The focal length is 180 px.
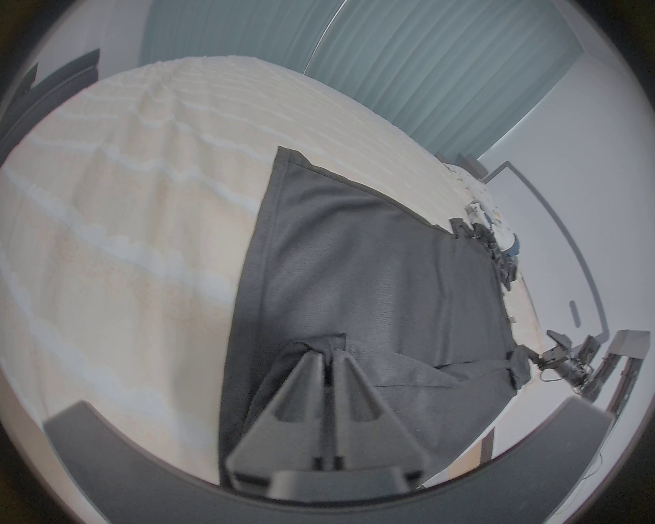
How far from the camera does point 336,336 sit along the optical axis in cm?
11.1

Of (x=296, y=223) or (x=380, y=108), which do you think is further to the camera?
(x=380, y=108)

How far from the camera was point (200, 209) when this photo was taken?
4.30 inches

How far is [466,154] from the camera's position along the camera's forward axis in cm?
131.3

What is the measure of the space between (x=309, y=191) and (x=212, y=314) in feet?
0.447

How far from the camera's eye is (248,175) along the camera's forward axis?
0.489ft

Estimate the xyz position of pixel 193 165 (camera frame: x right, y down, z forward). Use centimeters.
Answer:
(-11.9, -8.6, 12.2)

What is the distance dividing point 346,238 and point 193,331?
0.447 ft

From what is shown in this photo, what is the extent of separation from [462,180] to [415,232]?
1227 millimetres

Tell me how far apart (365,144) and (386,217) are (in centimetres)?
26.3

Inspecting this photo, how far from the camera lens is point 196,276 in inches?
3.57

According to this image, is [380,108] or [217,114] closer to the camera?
[217,114]

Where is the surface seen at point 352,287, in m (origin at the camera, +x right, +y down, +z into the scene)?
(0.020, 0.019, 0.137)

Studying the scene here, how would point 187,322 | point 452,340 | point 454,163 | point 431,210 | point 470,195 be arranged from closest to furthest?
1. point 187,322
2. point 452,340
3. point 431,210
4. point 470,195
5. point 454,163

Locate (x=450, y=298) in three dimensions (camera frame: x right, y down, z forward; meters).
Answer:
(0.164, 0.048, 0.204)

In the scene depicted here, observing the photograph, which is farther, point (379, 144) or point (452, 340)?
point (379, 144)

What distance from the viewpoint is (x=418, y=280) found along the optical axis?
0.605 ft

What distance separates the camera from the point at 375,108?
1.092m

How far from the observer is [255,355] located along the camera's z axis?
86mm

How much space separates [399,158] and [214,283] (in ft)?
1.797

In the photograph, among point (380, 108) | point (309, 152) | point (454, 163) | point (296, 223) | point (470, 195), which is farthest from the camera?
point (454, 163)

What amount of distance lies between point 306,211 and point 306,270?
5.8 centimetres

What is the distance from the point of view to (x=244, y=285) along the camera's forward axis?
102mm
